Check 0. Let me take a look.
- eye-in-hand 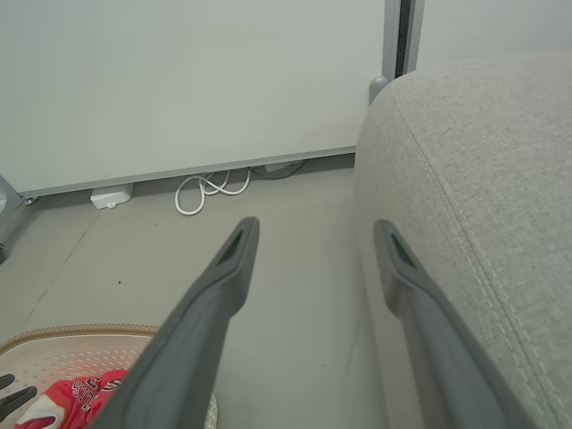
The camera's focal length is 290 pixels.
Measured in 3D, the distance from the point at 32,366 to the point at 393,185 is 502 mm.
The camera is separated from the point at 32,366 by 396 mm.
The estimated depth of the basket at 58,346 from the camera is 385 mm.
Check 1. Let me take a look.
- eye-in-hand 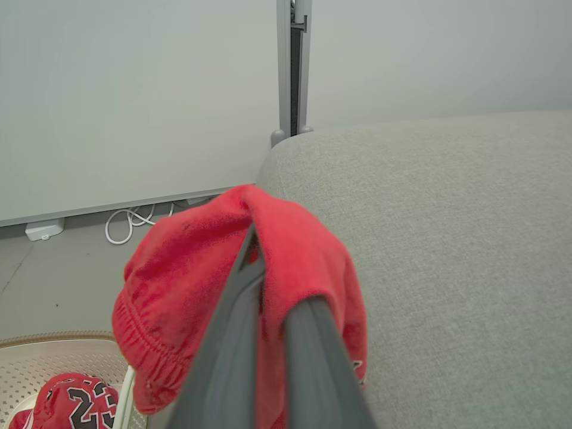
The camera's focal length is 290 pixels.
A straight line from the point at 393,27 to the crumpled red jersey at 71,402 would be 935 mm long.
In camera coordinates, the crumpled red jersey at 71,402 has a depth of 384 mm.
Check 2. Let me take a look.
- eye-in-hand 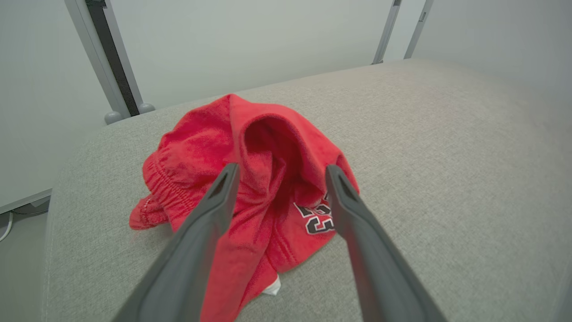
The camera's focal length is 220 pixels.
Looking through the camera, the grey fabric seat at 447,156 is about 288 mm away.
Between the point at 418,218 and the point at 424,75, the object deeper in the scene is the point at 424,75.
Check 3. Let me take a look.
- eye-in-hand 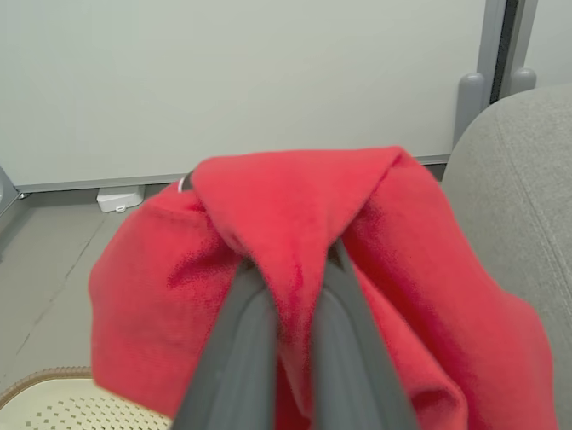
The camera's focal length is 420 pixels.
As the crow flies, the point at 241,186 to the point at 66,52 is 749 mm.
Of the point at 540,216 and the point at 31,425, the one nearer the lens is the point at 540,216.
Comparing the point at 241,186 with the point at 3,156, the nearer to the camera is the point at 241,186.
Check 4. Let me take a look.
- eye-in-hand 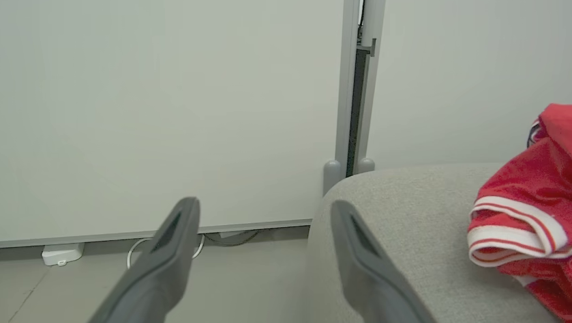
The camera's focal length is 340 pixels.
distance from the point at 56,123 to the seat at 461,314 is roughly 772 mm
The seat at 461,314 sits 258 mm from the camera.
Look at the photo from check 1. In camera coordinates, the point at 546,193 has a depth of 326 mm.
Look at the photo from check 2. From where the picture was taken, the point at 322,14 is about 732 mm away.
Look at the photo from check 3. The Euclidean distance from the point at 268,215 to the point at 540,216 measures 282 mm.
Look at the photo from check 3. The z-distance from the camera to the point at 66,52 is 678 mm.
